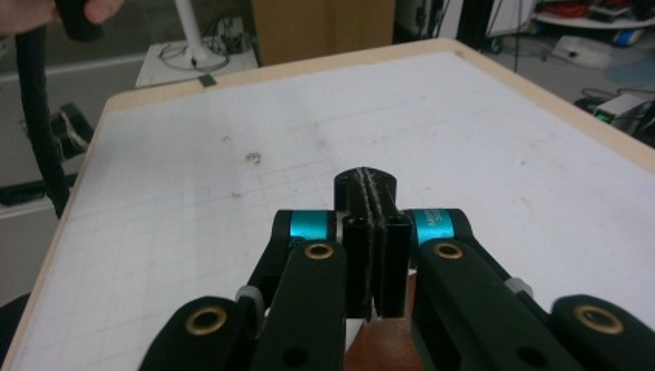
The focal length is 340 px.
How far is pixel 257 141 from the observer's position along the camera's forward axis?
36.5 cm

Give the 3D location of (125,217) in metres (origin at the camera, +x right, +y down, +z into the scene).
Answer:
(-0.174, 0.028, 0.289)

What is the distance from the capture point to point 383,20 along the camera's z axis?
1.802 meters

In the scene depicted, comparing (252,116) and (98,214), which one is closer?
(98,214)

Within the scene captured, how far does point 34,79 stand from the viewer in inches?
11.25

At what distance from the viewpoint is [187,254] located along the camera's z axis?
0.838 feet

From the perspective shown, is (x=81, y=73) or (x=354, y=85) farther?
(x=81, y=73)

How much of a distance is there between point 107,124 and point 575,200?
1.655ft

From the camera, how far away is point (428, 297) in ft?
0.219

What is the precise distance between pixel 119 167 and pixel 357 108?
26.9 centimetres

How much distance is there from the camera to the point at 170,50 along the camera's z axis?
2242mm

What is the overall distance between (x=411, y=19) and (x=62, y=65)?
7.823 feet

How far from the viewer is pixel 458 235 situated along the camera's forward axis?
73mm

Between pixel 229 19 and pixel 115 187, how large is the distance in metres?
2.143

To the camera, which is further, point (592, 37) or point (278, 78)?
point (592, 37)

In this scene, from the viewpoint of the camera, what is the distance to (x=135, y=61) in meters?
2.422

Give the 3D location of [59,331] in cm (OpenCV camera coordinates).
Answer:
(-17.2, 9.4, 21.4)
